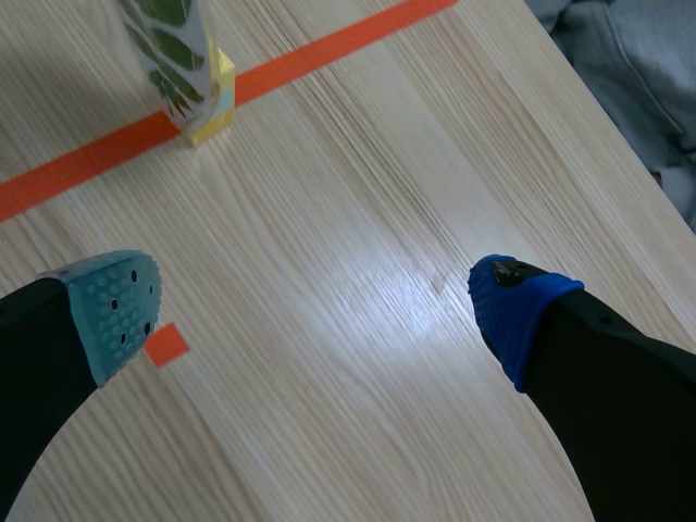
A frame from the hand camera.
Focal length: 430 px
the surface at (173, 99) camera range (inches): 8.9
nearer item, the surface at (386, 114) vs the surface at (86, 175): surface at (86, 175)
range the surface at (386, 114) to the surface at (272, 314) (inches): 6.8
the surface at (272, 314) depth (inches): 10.5
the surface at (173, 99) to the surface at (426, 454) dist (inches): 10.3
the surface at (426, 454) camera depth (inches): 10.9
